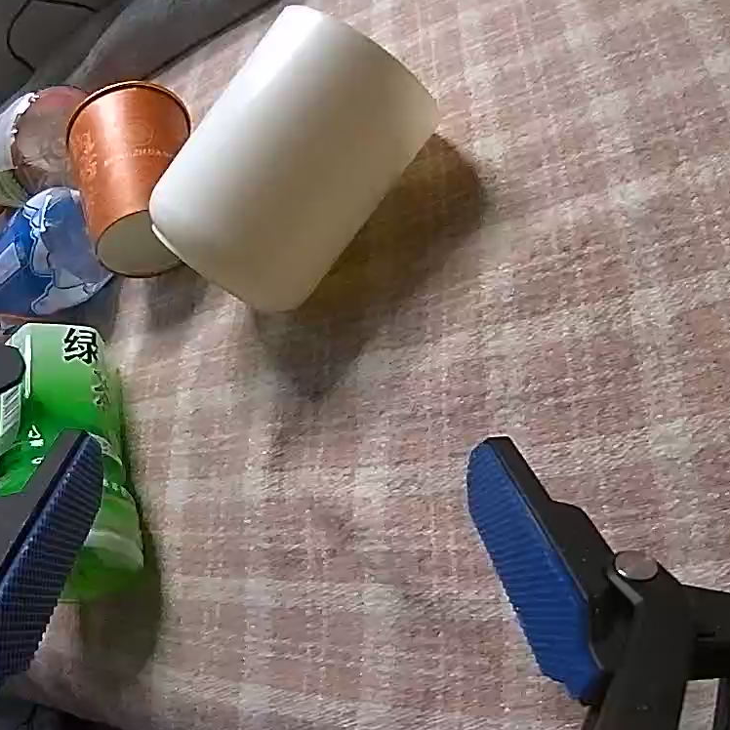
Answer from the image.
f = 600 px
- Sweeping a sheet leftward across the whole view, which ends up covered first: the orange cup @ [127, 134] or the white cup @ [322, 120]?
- The white cup
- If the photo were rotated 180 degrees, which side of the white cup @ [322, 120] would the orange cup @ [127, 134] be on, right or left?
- Right
